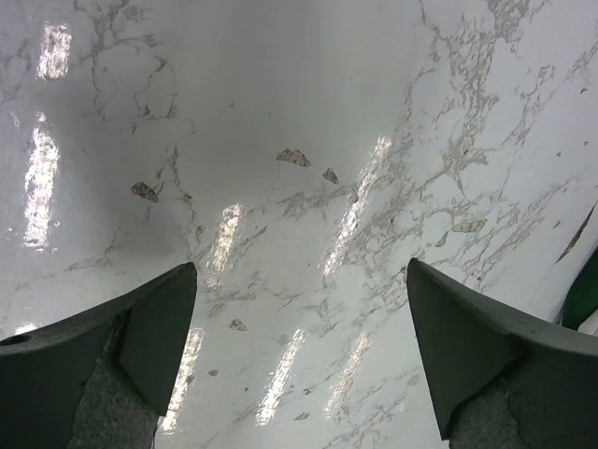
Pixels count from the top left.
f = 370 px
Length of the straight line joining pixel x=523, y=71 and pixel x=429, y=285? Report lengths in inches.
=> Approx. 5.3 inches
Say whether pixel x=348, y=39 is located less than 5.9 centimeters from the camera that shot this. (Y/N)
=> N
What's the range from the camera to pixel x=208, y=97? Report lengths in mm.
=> Approx. 134 millimeters
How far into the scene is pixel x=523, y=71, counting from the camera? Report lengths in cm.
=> Approx. 18.4 centimeters
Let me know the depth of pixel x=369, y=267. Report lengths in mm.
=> Approx. 207 millimeters
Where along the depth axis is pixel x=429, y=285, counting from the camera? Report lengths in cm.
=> Approx. 12.3 centimeters
